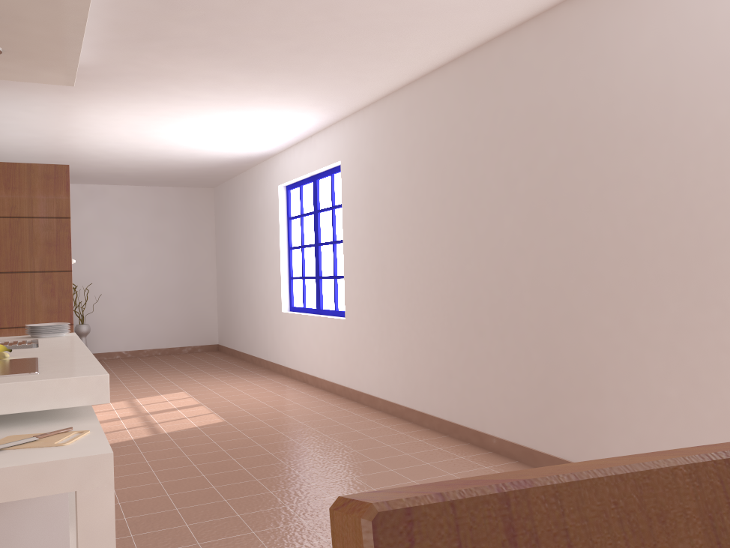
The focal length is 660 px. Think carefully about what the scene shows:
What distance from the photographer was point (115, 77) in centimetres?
451

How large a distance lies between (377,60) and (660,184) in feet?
6.84

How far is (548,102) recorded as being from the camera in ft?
11.7

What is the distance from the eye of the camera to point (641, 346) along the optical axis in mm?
3067

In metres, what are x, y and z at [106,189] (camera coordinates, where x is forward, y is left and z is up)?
(9.54, 3.71, 1.22)

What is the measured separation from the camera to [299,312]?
730 centimetres

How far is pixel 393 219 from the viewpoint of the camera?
515 centimetres

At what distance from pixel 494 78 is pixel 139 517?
3.08m

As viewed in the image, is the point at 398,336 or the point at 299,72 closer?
the point at 299,72

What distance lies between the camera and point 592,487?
0.60 feet

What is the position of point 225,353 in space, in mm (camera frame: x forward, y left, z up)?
(9783, 2044, -1168)

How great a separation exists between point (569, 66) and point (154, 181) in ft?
23.3

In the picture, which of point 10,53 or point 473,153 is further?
point 473,153

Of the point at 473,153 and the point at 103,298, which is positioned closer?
the point at 473,153

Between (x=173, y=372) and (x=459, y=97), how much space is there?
5251 millimetres

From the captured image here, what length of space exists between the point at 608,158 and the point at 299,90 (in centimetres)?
255

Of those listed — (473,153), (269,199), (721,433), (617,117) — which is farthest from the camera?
(269,199)

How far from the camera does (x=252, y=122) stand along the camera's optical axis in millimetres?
5944

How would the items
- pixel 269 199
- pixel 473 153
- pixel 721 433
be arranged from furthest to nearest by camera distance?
1. pixel 269 199
2. pixel 473 153
3. pixel 721 433

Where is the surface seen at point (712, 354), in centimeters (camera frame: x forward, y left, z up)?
(274, -143, -33)

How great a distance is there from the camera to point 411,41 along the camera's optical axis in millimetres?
3973

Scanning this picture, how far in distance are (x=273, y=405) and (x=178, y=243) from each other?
16.2 feet

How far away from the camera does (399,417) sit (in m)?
5.12
